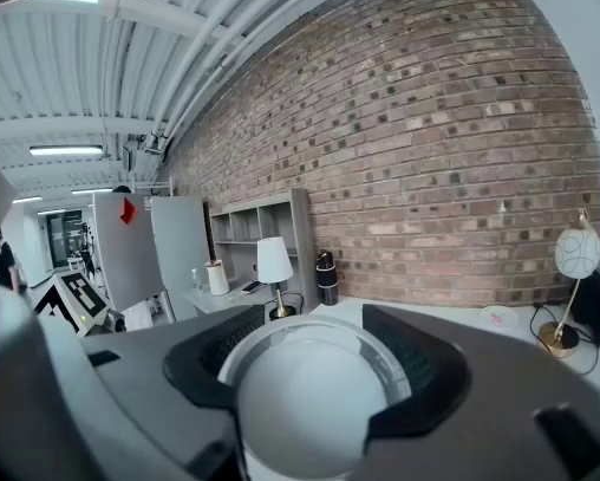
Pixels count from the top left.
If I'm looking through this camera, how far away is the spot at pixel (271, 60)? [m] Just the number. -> 0.880
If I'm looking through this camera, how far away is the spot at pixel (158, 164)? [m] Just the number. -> 2.917
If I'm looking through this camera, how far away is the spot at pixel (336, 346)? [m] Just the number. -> 0.076
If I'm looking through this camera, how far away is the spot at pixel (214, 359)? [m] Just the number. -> 0.063
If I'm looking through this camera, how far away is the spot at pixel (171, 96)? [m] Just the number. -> 1.262
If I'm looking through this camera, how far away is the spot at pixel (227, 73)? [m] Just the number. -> 1.188
